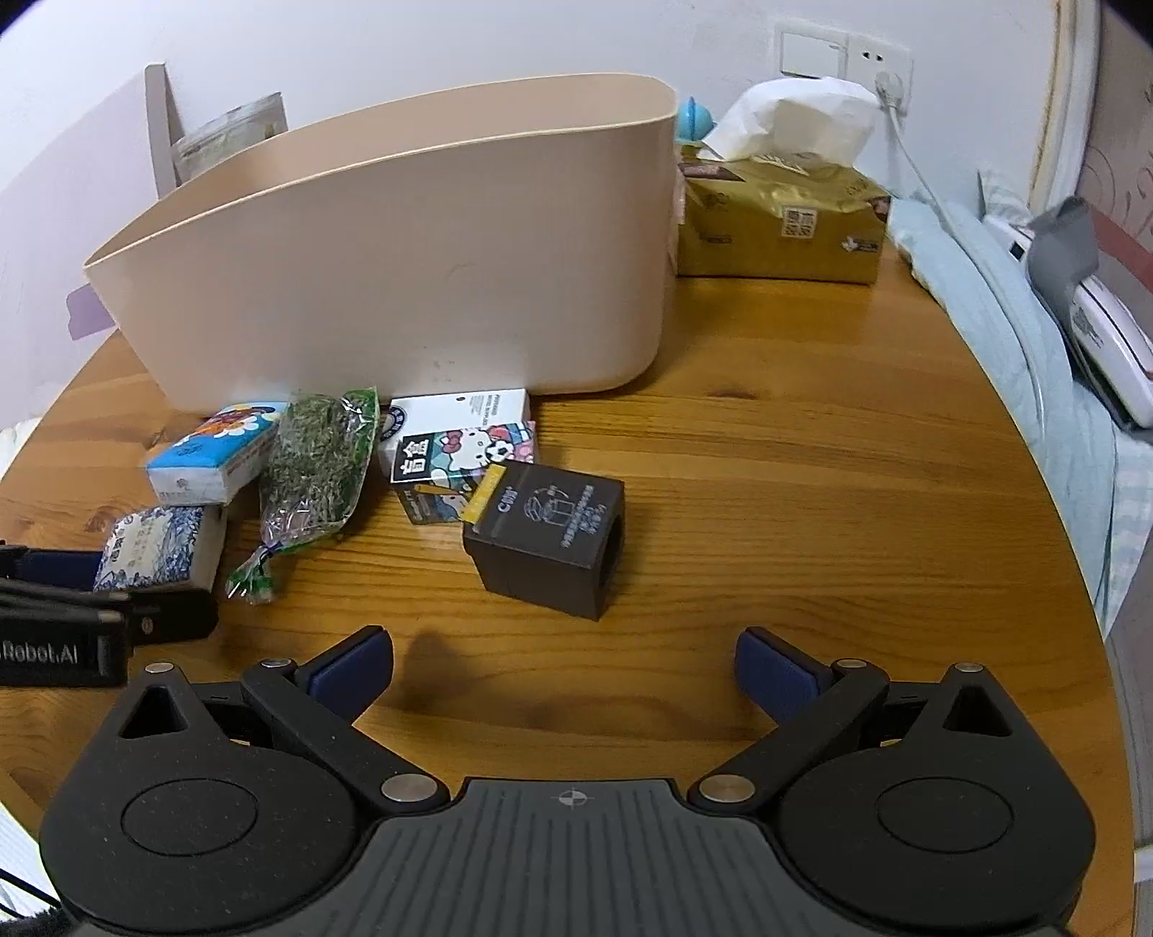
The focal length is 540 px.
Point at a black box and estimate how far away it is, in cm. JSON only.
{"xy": [546, 538], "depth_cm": 14.7}
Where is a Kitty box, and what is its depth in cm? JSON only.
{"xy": [438, 470], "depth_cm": 17.7}
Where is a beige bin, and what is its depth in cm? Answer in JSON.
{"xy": [482, 236], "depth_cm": 15.5}
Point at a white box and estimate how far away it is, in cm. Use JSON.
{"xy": [486, 408], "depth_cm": 20.7}
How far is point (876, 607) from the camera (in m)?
0.157
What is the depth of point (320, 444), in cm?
18.1
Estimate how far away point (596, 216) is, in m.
0.152
